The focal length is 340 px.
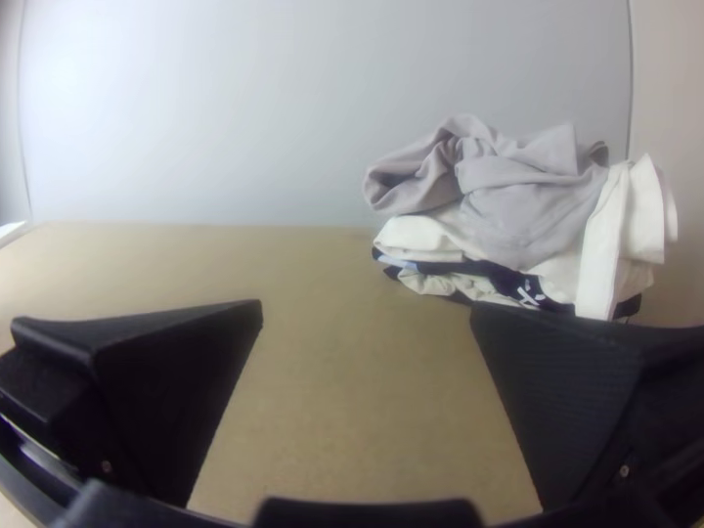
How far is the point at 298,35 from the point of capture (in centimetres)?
52.1

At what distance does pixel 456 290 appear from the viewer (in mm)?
351

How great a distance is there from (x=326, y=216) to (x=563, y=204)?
524mm

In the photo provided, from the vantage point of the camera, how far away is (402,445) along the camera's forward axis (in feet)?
0.67

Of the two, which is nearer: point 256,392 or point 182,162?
point 256,392

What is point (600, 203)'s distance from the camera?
20.0 cm

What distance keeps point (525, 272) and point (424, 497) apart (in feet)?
0.59

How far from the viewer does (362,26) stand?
50.5cm

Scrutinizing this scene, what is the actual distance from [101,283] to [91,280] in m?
0.03

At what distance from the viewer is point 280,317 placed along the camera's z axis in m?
0.34

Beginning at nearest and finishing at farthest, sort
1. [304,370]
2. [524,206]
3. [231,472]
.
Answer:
[231,472] < [524,206] < [304,370]

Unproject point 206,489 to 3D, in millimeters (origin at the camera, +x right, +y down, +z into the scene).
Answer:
(-94, 149, 167)

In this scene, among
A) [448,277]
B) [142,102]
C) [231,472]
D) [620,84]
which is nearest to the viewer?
[231,472]

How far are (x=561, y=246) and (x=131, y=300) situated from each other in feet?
1.51

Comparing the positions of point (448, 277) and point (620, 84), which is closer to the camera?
point (448, 277)

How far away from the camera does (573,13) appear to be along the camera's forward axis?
42.8 cm

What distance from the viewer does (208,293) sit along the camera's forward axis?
0.38m

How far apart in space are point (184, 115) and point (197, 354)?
0.71 m

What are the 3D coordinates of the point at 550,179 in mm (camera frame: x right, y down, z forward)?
(152, -61, 218)

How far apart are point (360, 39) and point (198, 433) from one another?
0.64m

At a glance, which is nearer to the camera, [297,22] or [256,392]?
[256,392]

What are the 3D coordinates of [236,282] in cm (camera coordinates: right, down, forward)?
(-14.7, 2.5, 40.9)

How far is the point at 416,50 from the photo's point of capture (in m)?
0.52
